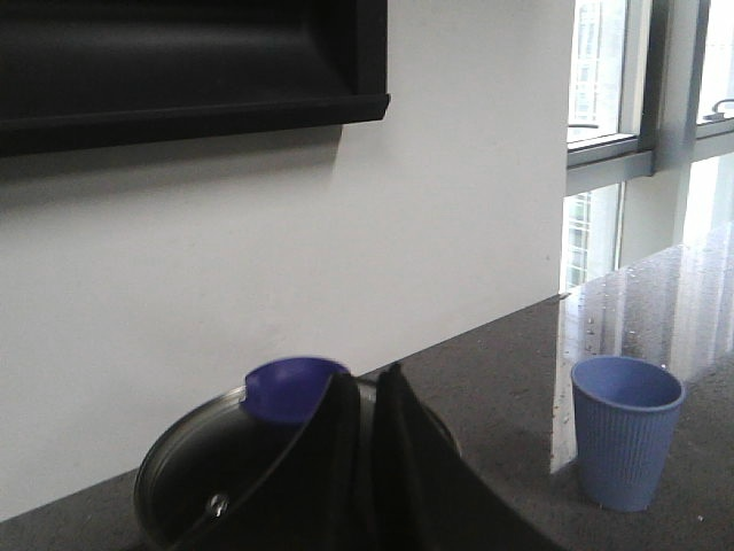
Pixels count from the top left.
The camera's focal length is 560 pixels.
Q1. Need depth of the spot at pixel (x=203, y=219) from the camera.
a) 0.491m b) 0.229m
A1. a

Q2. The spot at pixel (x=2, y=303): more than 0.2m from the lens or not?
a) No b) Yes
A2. b

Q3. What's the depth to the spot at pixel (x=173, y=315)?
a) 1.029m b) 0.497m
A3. b

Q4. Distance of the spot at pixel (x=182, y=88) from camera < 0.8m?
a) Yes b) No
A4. a

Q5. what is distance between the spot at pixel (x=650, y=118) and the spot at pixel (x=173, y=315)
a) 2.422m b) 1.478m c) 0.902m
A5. b

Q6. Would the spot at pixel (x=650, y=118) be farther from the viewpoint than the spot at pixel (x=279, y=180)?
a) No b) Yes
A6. b

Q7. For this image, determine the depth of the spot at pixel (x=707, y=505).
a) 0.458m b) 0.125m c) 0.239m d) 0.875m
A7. a

